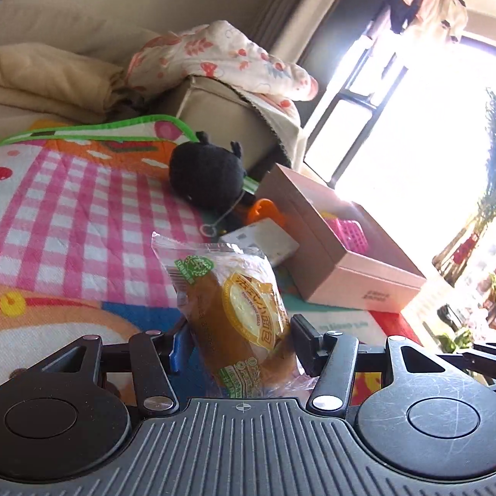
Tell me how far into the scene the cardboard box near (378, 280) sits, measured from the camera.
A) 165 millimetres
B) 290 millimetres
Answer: B
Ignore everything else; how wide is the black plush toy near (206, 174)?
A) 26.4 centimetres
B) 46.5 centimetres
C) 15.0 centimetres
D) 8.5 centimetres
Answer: D
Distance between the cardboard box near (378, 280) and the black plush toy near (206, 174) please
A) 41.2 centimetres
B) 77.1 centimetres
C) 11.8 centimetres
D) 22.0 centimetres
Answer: D
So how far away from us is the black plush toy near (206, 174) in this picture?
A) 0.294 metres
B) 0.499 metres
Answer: A
